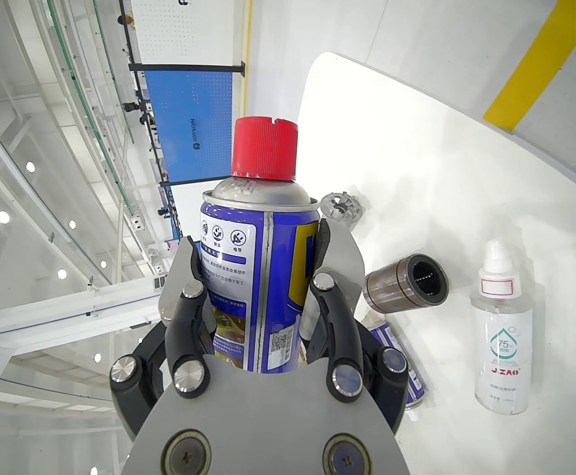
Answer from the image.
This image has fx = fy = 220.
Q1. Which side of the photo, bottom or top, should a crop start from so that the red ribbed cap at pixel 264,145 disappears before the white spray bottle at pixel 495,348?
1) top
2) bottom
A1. 1

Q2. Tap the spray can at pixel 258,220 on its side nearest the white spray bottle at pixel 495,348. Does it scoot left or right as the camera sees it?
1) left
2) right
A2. 1

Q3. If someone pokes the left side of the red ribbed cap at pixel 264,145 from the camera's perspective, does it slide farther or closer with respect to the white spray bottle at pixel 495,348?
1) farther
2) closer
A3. 2

